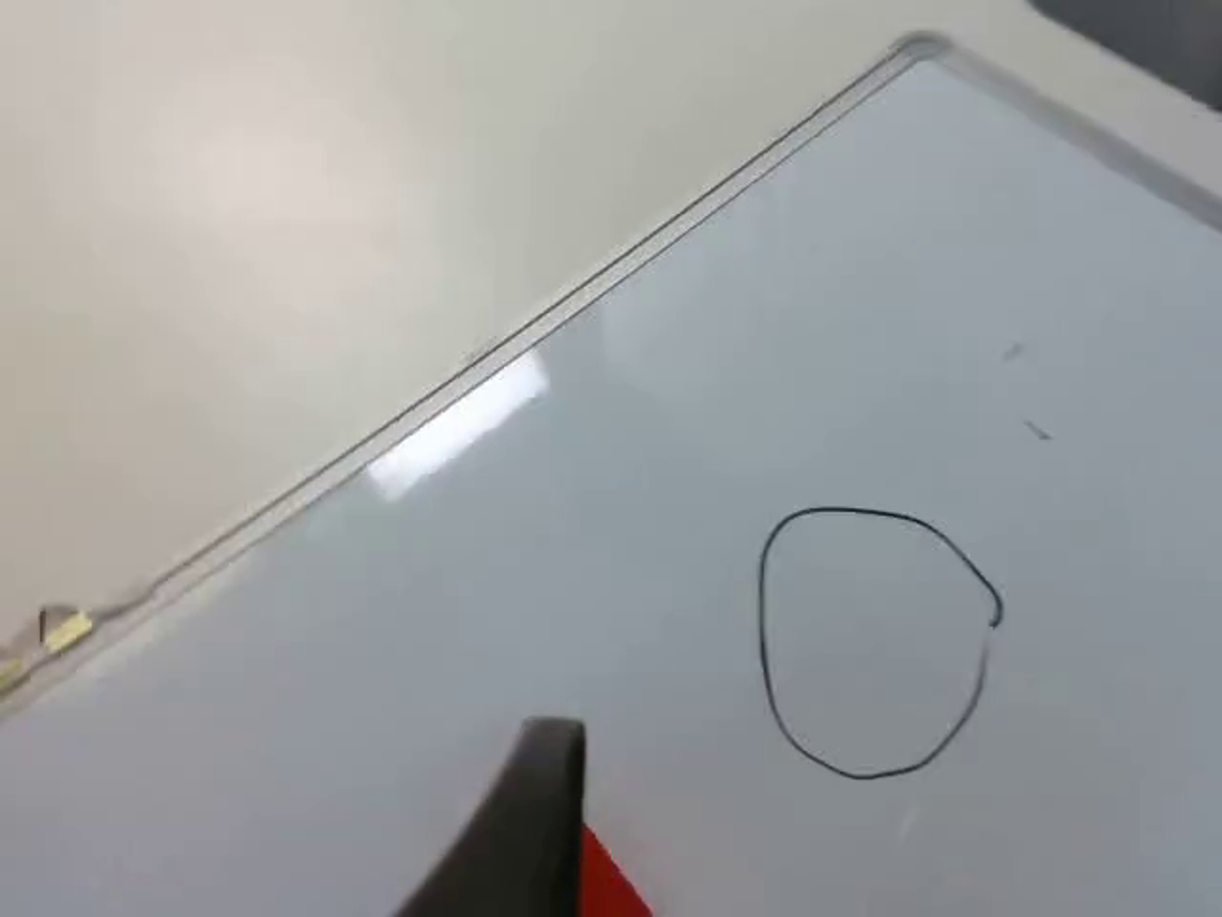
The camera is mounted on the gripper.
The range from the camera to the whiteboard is 18 in.
